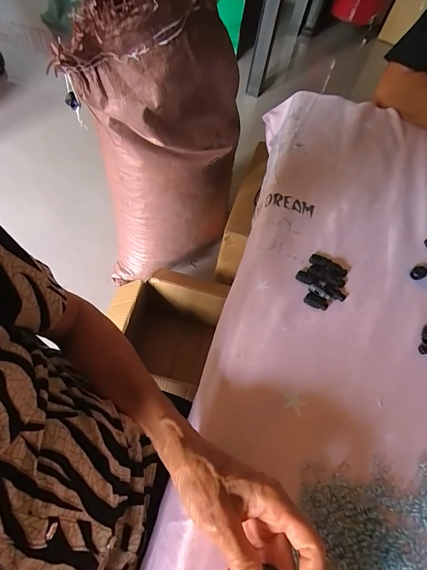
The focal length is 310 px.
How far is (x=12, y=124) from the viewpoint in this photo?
1.279 meters

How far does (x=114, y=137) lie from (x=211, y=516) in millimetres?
589

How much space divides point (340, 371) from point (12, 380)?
12.85 inches

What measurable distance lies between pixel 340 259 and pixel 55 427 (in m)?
0.402

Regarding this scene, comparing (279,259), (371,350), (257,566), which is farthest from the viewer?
(279,259)

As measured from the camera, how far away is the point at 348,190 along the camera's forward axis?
54.4cm

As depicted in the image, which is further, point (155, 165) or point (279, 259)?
point (155, 165)

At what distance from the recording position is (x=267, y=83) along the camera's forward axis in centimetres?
206.5

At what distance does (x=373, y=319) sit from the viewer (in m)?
0.401

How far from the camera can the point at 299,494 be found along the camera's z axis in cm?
29.5

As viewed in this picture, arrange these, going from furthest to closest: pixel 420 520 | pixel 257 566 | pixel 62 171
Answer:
pixel 62 171 > pixel 420 520 > pixel 257 566

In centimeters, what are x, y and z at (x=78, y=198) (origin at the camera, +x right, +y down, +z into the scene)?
(-49.7, -31.9, 110.7)

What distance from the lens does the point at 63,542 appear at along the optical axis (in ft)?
0.908

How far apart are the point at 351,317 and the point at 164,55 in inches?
17.32

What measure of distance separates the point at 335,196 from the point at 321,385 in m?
0.320

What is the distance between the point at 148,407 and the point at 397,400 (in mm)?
267

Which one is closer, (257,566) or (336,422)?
(257,566)

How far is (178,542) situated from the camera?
0.273 metres

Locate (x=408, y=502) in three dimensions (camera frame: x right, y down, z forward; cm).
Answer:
(17.8, 19.9, 30.4)

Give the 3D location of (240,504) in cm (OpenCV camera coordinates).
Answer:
(1.9, 16.2, 23.7)

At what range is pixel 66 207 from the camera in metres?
1.123

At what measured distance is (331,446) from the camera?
1.054ft

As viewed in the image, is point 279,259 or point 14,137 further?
point 14,137
